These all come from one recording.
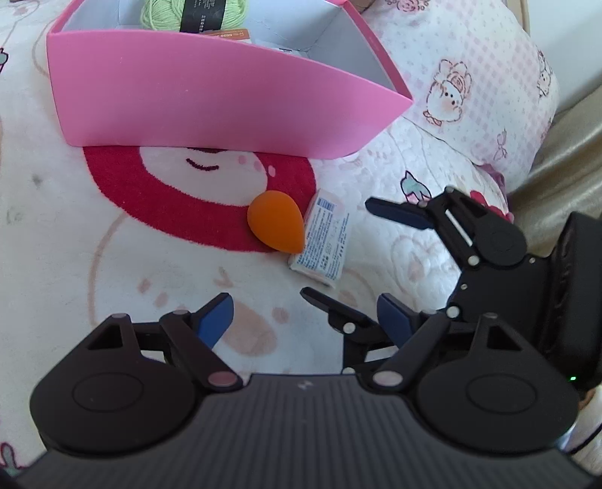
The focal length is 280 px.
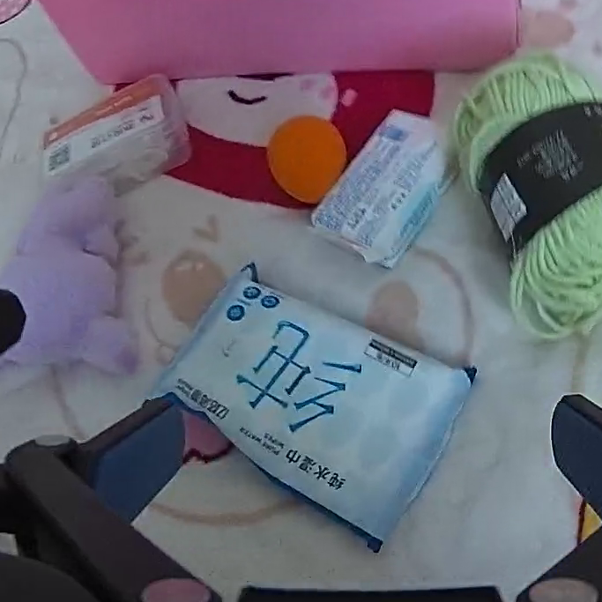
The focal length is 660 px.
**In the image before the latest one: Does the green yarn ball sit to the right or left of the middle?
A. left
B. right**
A

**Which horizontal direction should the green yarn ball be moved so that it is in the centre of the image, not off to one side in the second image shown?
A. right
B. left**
B

